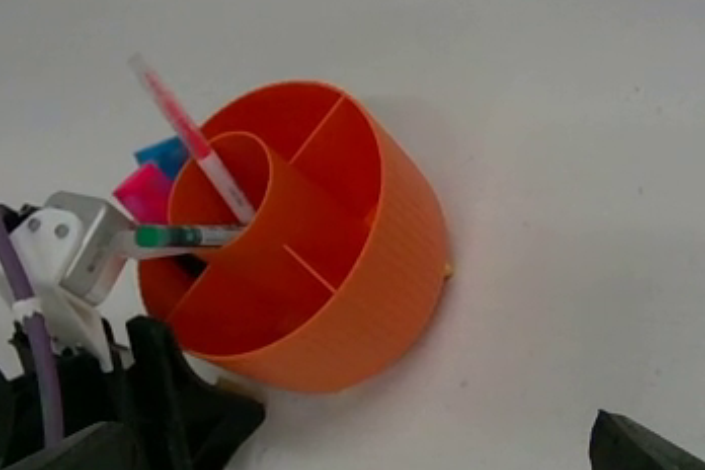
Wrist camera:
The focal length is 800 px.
- would 240 millimetres of forward travel leave the gripper short of the orange organizer @ (300, 284)
(yes/no)
- no
- How should I move, left or right, to get my gripper in line with the orange organizer @ (300, 284)?
- left
